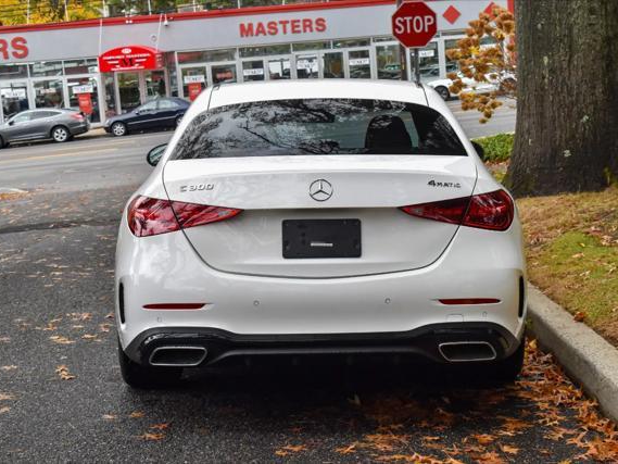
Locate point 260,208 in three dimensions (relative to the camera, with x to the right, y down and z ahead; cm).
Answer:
(-21, -10, 437)

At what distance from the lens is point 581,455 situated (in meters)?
4.29

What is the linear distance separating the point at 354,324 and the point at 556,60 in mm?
6262

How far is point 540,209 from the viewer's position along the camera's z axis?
918 centimetres

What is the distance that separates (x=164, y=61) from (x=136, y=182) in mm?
27700

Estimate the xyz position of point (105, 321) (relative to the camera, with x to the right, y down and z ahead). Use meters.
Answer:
(-1.42, 0.62, 7.25)

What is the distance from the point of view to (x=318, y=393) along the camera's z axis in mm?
5297

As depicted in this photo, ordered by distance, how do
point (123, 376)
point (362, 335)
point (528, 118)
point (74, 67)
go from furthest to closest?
point (74, 67), point (528, 118), point (123, 376), point (362, 335)

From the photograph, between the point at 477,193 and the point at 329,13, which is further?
the point at 329,13

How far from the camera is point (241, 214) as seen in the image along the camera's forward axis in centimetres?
441

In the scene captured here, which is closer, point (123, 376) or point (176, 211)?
point (176, 211)

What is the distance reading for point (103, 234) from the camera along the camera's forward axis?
39.6 ft

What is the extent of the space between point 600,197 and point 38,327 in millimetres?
5114

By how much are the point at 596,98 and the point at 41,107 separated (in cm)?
3883

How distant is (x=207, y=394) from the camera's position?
17.4ft

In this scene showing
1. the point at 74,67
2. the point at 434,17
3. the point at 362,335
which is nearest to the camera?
the point at 362,335

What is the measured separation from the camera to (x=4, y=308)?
310 inches

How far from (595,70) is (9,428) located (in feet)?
22.5

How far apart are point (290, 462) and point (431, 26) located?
13627 mm

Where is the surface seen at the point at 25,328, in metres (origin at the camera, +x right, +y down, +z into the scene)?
(-1.95, 0.66, 7.11)

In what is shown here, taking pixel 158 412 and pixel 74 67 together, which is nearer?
pixel 158 412

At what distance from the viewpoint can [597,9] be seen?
975 centimetres

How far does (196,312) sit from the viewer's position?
14.5 feet
